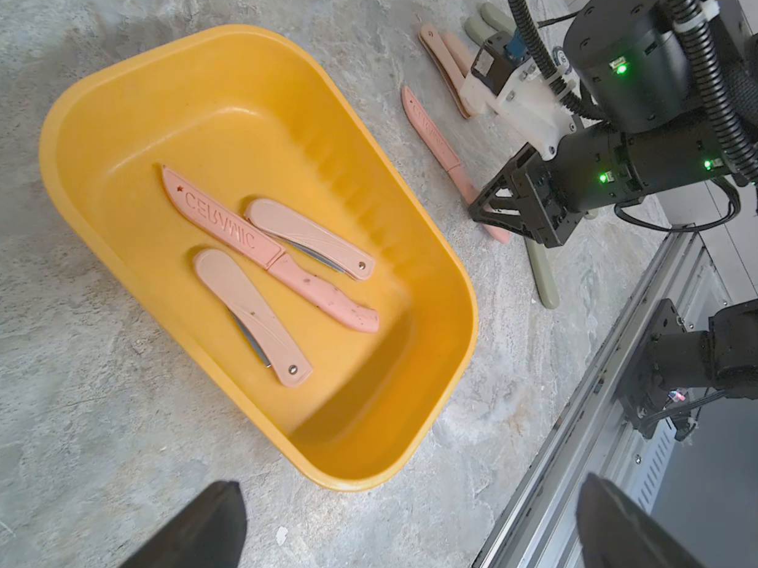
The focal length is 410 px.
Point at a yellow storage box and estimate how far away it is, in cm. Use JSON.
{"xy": [53, 149], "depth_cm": 17.5}
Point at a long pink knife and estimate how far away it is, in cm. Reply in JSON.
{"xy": [432, 136], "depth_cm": 39.1}
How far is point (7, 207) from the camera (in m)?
0.21
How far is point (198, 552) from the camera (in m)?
0.07
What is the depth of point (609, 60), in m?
0.21
